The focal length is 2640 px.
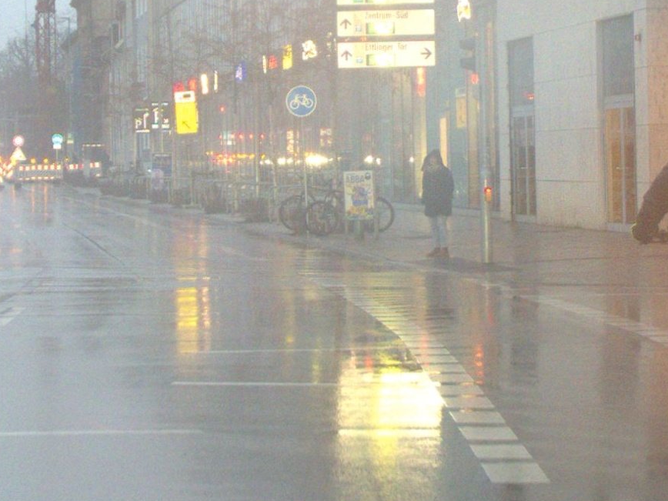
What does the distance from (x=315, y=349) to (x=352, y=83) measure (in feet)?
17.3

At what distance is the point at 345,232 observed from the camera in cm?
4749

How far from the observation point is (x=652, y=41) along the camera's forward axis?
47048mm

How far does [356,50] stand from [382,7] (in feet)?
3.03

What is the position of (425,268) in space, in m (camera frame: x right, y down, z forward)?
(1.63, 0.31, 47.54)

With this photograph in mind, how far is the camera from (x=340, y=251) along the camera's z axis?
156 ft

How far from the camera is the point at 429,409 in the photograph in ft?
156

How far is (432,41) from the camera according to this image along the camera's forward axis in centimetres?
4737

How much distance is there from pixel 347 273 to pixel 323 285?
1.55ft

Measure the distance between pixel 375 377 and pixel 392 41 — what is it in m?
5.99

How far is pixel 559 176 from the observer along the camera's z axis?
1966 inches

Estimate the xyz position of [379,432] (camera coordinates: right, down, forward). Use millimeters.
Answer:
(799, 3258, 47661)

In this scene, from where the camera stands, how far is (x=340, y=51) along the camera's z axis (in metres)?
47.4

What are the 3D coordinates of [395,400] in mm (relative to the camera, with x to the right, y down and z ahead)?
(1097, 2677, 47657)

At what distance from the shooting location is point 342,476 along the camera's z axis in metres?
47.4

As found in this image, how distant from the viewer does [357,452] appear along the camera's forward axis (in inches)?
1872

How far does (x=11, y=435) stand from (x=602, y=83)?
112 ft

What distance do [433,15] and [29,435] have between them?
34.8 metres
